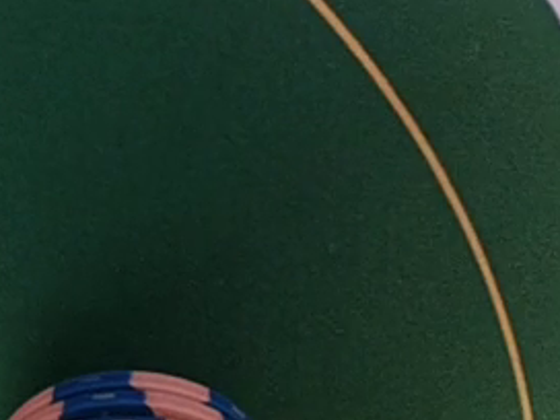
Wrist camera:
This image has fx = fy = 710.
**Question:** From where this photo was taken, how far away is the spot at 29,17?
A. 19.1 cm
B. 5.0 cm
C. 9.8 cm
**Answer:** C

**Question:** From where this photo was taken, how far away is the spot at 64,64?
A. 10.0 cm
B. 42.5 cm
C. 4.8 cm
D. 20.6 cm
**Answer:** A

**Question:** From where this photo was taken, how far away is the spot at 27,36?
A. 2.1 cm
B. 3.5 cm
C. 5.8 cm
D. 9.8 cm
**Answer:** D

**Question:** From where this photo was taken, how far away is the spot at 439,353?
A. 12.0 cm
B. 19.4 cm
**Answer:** A

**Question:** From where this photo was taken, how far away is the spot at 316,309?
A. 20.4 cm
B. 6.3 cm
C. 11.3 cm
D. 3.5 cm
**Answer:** C

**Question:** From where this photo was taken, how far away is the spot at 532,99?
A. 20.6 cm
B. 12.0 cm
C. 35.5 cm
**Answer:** B

